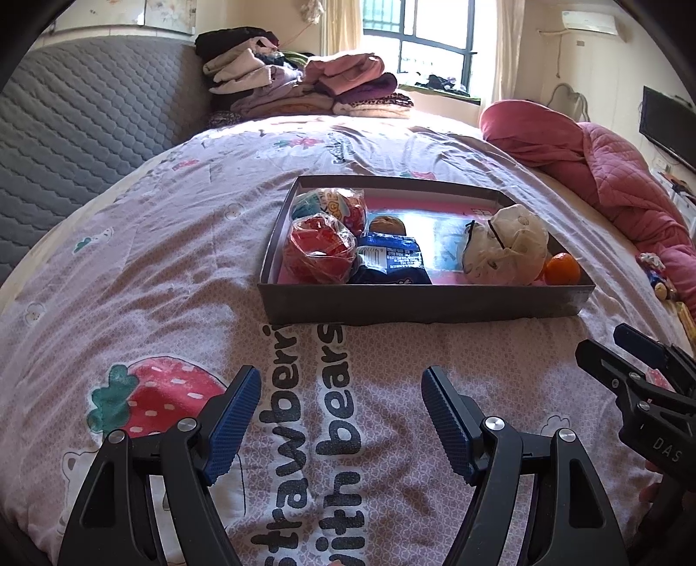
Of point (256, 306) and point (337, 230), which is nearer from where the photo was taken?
point (337, 230)

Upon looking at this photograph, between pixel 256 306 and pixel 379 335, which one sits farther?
pixel 256 306

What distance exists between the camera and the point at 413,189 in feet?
1.126

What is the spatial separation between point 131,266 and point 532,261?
376mm

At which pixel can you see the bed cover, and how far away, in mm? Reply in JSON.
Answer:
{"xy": [173, 269], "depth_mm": 222}

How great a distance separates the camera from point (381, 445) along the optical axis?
123 mm

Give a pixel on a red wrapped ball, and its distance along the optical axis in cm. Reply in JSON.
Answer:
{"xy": [319, 250], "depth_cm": 15.9}

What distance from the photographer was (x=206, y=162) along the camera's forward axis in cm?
46.2

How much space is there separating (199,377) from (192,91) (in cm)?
131.4

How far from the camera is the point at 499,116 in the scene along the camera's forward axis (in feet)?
2.140

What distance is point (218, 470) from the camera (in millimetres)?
63

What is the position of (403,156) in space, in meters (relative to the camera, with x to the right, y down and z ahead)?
(0.126, -0.299, 0.501)

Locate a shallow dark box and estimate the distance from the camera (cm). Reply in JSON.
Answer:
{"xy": [417, 302], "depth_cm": 17.4}

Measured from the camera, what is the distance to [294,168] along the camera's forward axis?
42.0cm

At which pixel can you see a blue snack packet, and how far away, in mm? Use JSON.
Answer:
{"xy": [389, 259], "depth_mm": 196}

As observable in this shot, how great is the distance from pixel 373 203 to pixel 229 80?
3.869 feet

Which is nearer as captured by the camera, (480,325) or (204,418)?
(204,418)

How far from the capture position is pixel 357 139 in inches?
22.41

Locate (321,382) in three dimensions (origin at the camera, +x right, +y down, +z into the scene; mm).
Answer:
(-13, 48, 149)

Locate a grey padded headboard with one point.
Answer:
(78,118)

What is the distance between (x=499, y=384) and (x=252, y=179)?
1.395ft

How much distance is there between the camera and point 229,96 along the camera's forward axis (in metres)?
0.930
